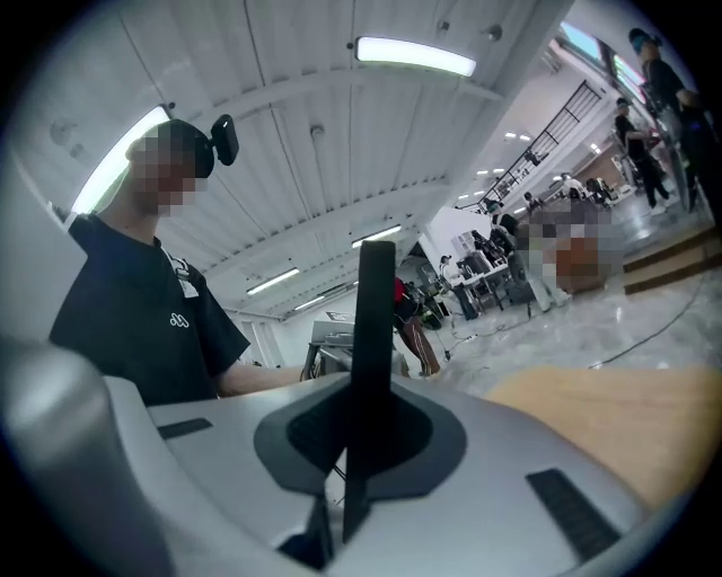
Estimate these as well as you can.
depth check: the spot at pixel (x=239, y=284) vs the spot at pixel (x=298, y=218), which is farther -> spot at pixel (x=239, y=284)
Based on this photo, what's the distance between the spot at pixel (x=425, y=169) and the spot at pixel (x=379, y=206) (meters)? Digits only. -> 1.05
Estimate the camera's range to the spot at pixel (x=332, y=266). Measure in meters. Digits only. -> 4.20
So how far away from us is the spot at pixel (x=243, y=242) in this picture (meters)? Digits only. -> 2.19
If I drew a straight line from the spot at pixel (x=332, y=266) to the spot at pixel (x=415, y=229), how long would it be (meters)? Digits only. -> 2.48
